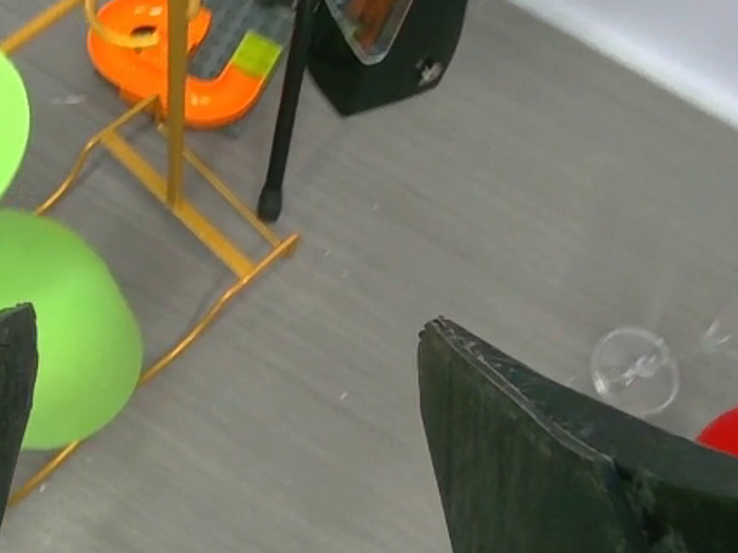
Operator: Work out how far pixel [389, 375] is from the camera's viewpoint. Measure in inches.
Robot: 21.8 in.
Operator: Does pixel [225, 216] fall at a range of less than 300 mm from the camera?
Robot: No.
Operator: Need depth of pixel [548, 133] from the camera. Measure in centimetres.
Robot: 67.3 cm.
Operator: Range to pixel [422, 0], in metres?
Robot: 0.534 m.
